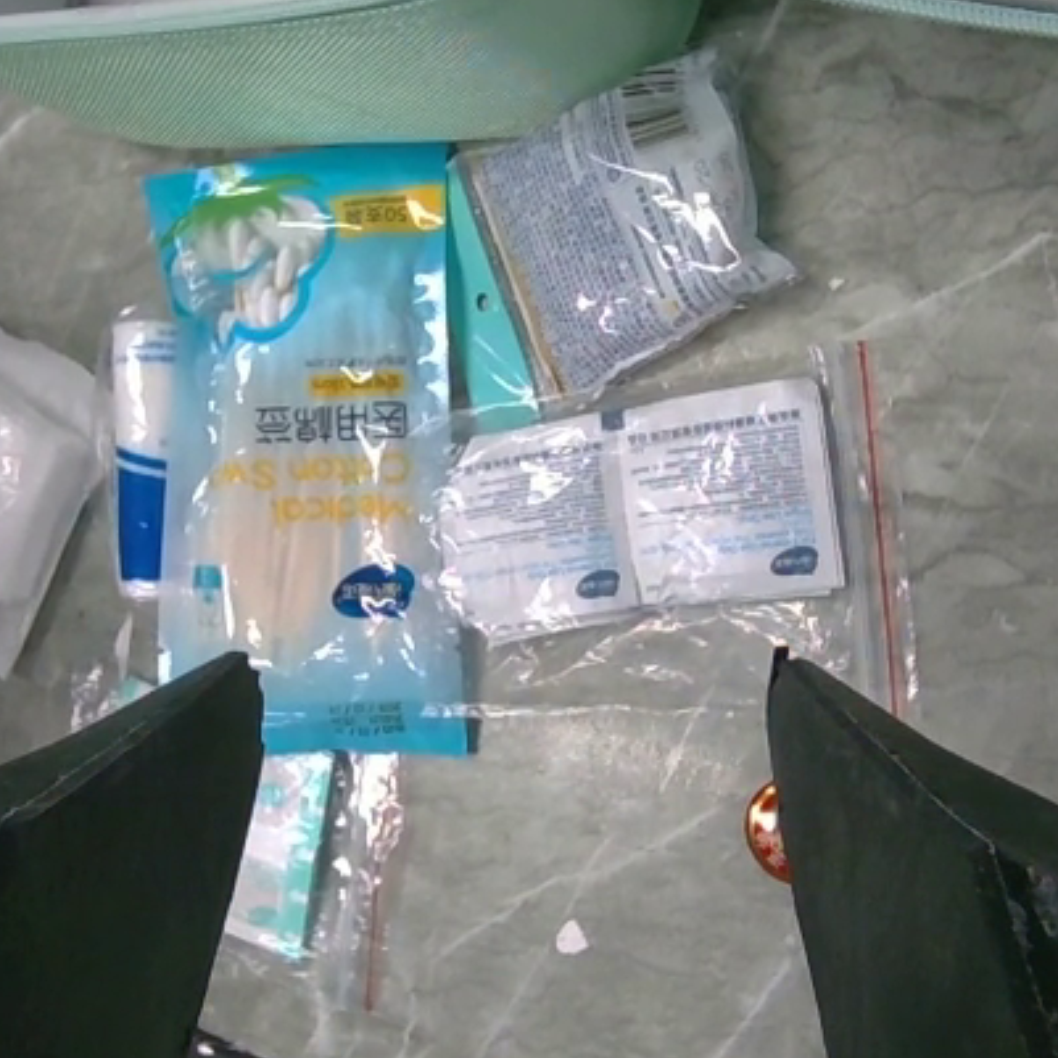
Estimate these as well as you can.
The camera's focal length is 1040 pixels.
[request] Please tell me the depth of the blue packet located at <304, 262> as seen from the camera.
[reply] 29.1 cm
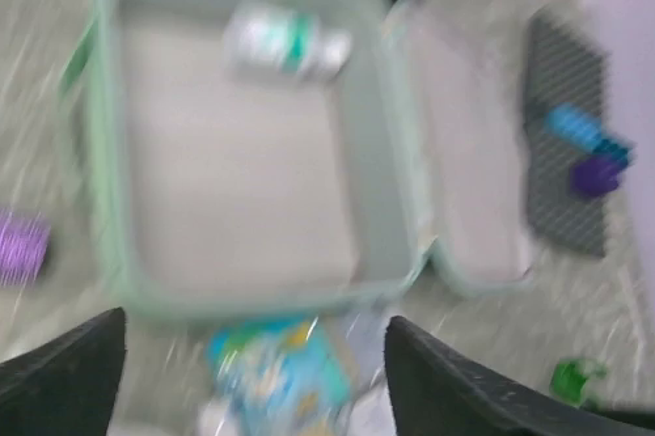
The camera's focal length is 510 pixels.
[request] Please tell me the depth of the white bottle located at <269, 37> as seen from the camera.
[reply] 40.3 cm
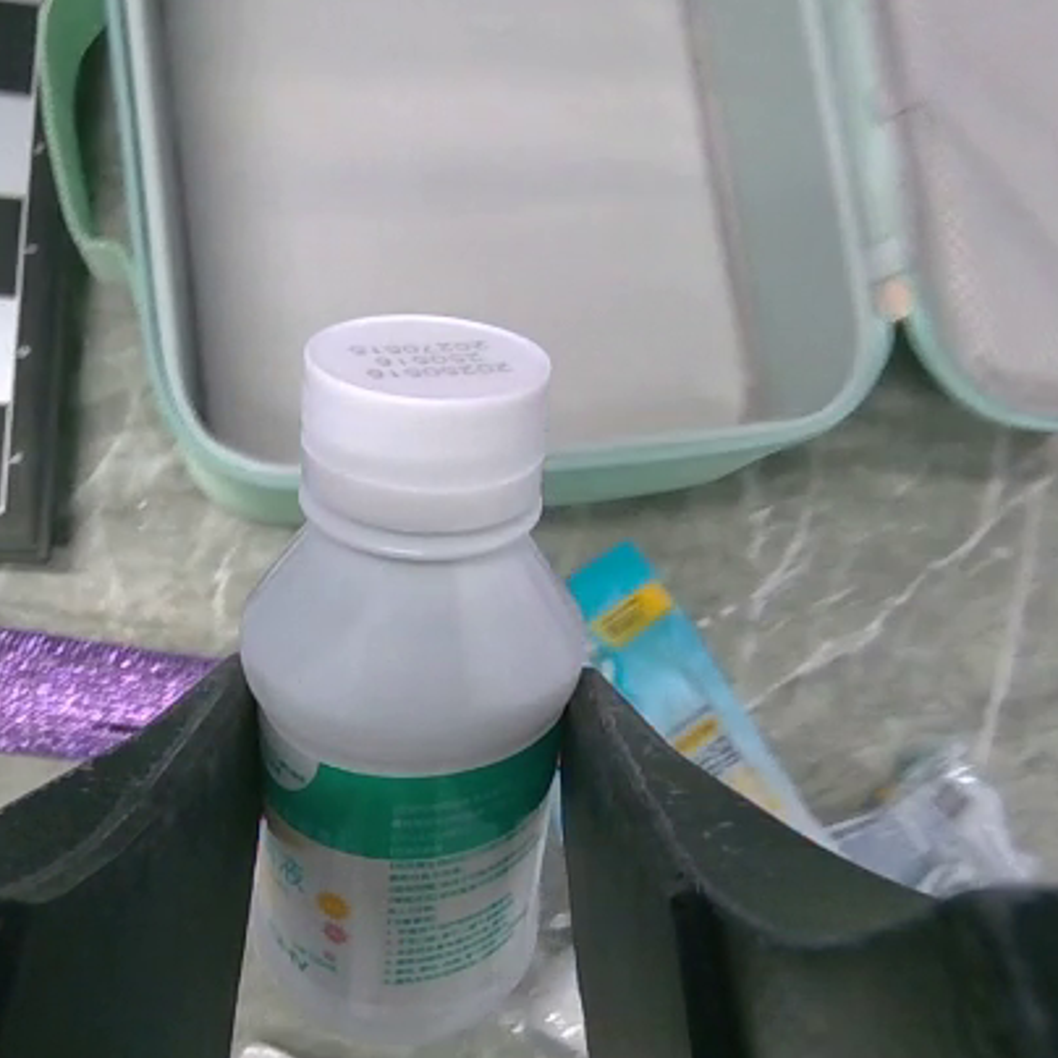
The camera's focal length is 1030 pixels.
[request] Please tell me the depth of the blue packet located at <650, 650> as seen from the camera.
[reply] 37.1 cm
